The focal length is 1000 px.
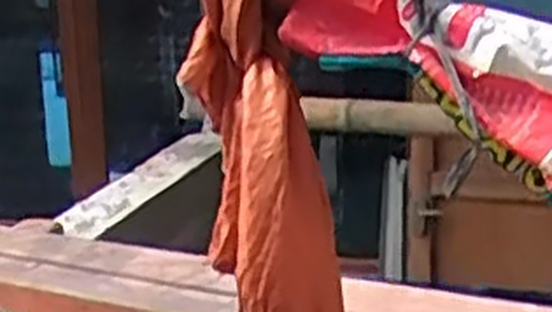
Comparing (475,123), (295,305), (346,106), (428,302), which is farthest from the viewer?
(346,106)

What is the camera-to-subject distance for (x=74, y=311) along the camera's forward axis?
1.436m

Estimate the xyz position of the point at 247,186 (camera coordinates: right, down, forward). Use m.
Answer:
(-0.027, 0.030, 0.966)

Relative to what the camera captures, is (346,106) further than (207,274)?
Yes

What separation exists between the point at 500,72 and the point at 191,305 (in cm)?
63.2

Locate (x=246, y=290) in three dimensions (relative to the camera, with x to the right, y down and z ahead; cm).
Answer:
(-3.0, 13.3, 98.8)

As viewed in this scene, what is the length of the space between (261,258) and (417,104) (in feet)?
5.833

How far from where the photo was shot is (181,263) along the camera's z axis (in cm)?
147.9

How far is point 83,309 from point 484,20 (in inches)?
30.28

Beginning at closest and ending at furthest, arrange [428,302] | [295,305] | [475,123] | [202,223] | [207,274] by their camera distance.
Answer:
[475,123] < [295,305] < [428,302] < [207,274] < [202,223]

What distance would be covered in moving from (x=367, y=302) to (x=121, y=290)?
376 mm

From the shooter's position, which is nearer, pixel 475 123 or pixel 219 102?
pixel 475 123

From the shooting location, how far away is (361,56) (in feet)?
3.161

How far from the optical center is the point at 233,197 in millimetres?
1025

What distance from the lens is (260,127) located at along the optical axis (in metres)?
0.971

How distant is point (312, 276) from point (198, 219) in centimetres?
116.6

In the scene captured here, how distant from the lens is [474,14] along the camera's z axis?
0.919 meters

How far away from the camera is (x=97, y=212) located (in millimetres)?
2049

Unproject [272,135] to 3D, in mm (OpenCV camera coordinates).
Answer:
(-3, -20, 964)

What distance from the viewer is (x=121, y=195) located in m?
2.092

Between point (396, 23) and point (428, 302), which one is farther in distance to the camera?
point (428, 302)

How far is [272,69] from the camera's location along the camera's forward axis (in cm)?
96.7

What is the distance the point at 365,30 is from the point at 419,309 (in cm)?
47.7
